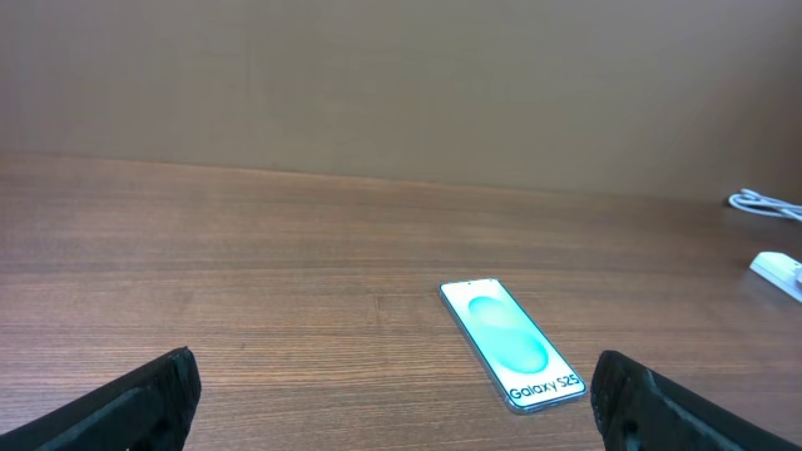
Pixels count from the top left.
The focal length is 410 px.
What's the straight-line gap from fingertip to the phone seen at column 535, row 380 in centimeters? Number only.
26.0
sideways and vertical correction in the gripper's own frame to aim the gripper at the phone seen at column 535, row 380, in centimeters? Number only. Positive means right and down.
10.5, 17.5
